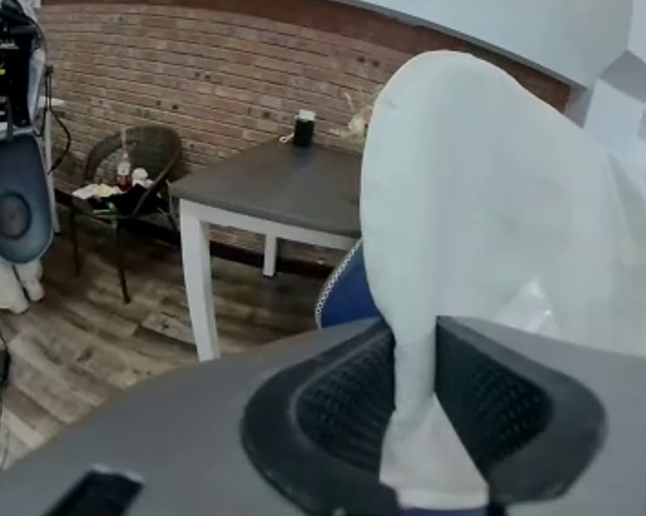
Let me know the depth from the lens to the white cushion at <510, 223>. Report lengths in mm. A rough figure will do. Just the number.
127
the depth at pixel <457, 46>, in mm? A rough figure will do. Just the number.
901
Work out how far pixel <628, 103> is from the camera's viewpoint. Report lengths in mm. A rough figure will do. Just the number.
664
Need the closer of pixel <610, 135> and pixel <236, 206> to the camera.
pixel <236, 206>
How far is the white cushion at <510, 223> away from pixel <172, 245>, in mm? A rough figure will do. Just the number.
1850
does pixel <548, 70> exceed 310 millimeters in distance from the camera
yep
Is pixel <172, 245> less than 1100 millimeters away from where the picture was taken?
nope
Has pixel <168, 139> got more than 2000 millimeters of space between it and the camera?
nope
